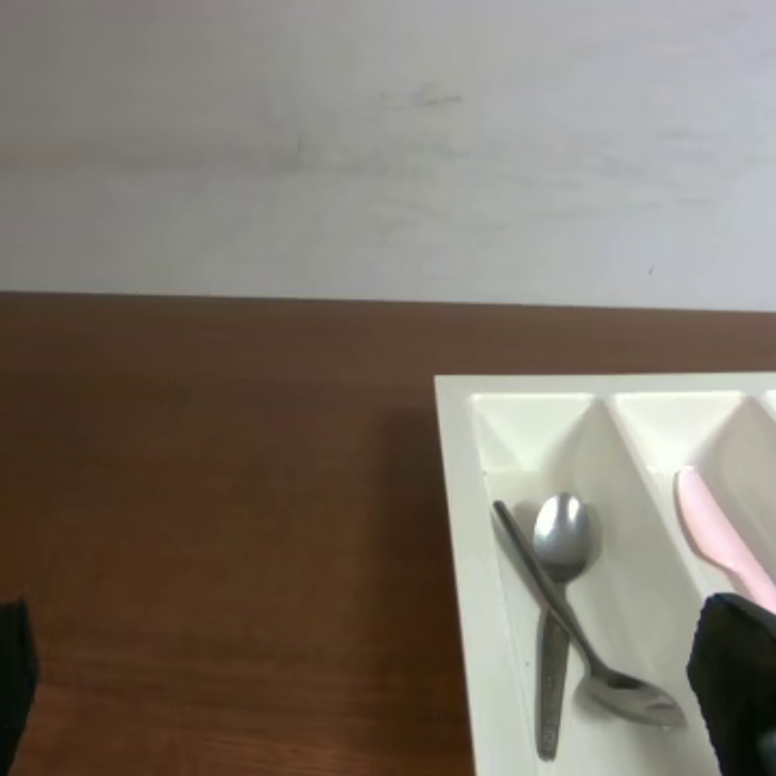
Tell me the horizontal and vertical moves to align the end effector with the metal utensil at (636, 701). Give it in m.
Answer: About 0.106 m right and 0.159 m down.
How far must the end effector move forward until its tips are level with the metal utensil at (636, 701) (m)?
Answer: About 0.122 m.
